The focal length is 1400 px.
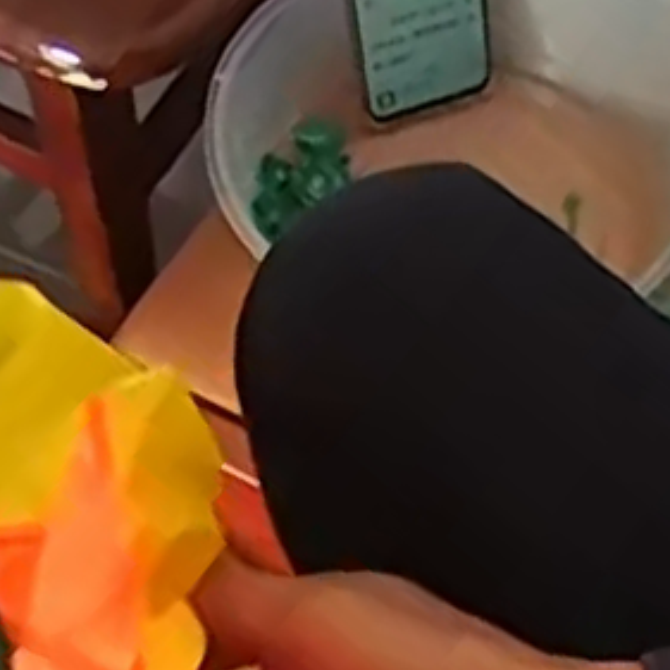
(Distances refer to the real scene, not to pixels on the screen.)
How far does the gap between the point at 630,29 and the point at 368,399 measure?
34.2 centimetres

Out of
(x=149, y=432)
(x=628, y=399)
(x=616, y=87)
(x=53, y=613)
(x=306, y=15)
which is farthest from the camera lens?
(x=616, y=87)

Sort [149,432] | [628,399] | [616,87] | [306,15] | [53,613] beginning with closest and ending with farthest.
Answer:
[53,613]
[149,432]
[628,399]
[306,15]
[616,87]

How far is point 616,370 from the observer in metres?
0.476

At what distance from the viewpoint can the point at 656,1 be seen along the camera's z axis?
2.368 feet

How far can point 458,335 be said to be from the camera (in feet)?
1.601

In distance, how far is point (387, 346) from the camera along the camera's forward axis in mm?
494

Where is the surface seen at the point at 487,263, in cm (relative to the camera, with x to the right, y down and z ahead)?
(5.3, -2.5, 48.4)

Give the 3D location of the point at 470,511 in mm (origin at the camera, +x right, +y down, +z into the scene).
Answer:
(48, 62, 492)

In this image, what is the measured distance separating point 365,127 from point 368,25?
2.17 inches

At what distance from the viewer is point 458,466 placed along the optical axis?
493mm

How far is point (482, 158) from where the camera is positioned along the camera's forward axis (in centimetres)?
75.0

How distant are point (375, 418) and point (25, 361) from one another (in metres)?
0.123

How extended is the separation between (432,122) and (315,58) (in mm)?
74

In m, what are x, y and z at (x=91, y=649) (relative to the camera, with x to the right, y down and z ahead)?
(-0.053, 0.068, 0.309)

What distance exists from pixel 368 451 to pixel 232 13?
0.785ft

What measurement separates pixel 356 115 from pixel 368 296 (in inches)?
10.45

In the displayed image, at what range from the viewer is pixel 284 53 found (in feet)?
2.347

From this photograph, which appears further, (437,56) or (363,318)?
(437,56)

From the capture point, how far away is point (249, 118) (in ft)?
2.370

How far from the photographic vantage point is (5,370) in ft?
1.502

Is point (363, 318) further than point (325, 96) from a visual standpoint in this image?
No

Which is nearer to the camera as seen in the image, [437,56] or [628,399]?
[628,399]
